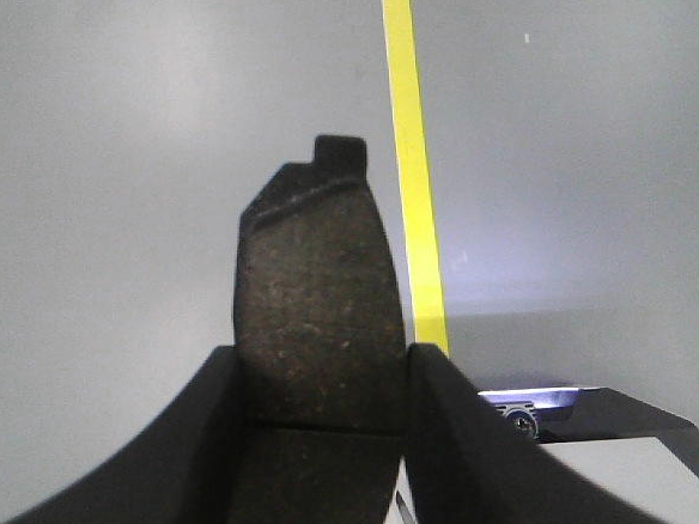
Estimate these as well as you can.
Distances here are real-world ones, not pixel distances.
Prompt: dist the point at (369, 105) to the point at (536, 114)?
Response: Around 31.7 centimetres

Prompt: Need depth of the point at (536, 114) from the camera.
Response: Around 112.7 centimetres

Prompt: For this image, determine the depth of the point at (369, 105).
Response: Around 111.5 centimetres

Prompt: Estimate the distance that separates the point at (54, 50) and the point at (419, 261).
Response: Around 80.8 centimetres

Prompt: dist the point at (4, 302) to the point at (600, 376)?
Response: Around 105.6 centimetres

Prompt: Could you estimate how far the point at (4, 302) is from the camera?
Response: Around 104.7 centimetres

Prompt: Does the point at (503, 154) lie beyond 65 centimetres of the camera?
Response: Yes

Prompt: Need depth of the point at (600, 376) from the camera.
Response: Around 105.5 centimetres

